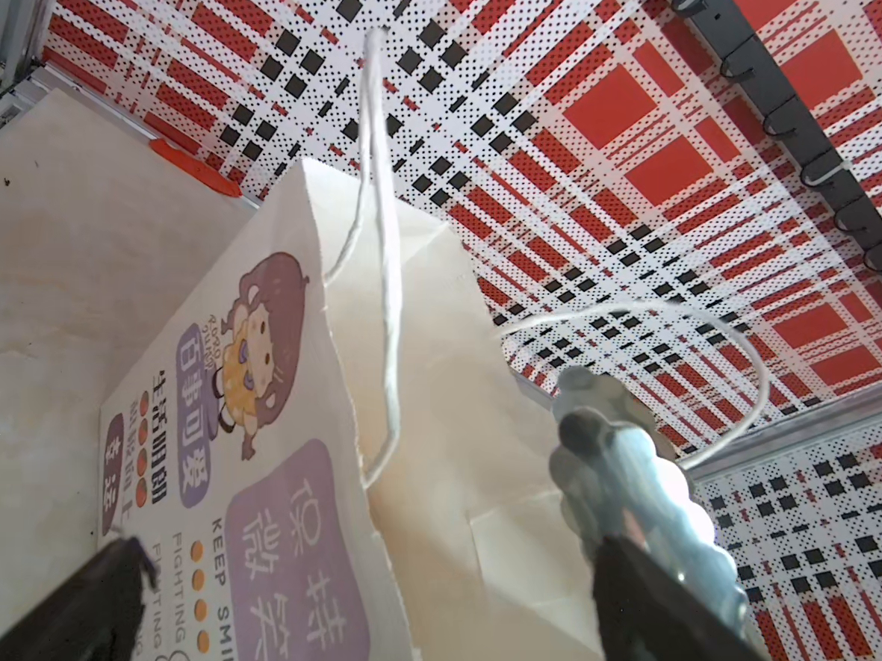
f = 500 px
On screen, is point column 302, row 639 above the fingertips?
no
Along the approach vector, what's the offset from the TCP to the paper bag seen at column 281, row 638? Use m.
0.048 meters
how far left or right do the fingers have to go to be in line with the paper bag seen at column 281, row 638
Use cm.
left 3.1 centimeters
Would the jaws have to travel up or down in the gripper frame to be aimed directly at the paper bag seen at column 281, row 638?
down
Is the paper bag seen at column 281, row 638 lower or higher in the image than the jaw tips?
lower
